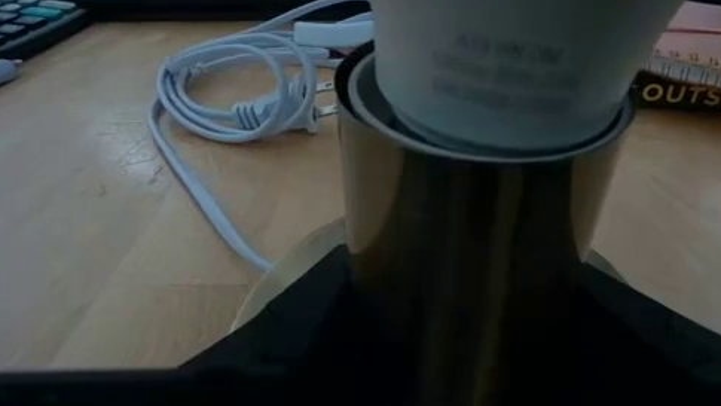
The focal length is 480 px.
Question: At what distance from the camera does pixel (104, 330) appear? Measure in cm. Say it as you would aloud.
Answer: fifteen centimetres

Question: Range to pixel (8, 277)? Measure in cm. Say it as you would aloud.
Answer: seventeen centimetres

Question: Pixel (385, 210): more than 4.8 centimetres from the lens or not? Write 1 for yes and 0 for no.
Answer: 1

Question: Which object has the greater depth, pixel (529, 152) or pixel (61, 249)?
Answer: pixel (61, 249)

